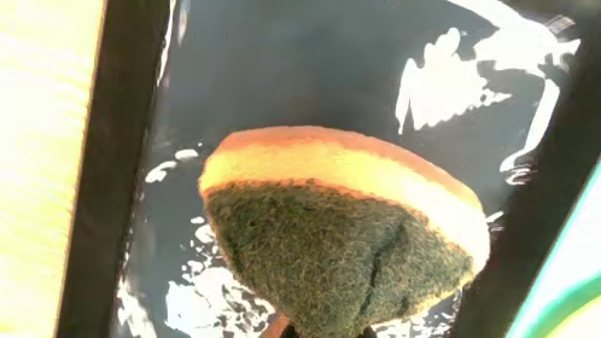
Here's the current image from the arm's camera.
depth check: the sponge seen at (338, 229) vs the black tray seen at (303, 56), which is farther
Answer: The black tray
Estimate the distance between the camera and pixel (597, 315). Measure in inches.
Answer: 7.1 inches
Which is nearer to the camera, would you say: pixel (460, 57) or pixel (27, 63)?
Answer: Pixel (460, 57)
Camera-to-pixel (293, 108) range in inches?
Answer: 6.9 inches
